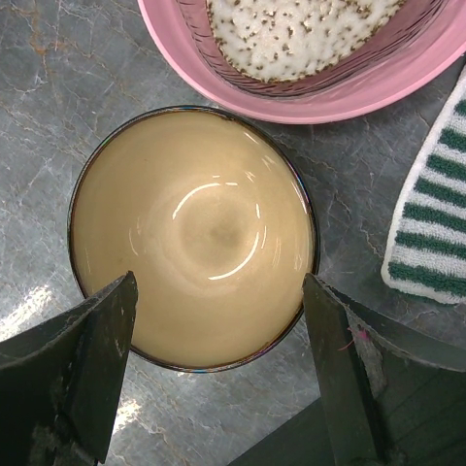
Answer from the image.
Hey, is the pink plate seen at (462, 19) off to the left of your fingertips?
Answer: Nope
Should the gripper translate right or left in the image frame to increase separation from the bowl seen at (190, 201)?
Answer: Right
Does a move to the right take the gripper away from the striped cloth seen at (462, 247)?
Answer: Nope
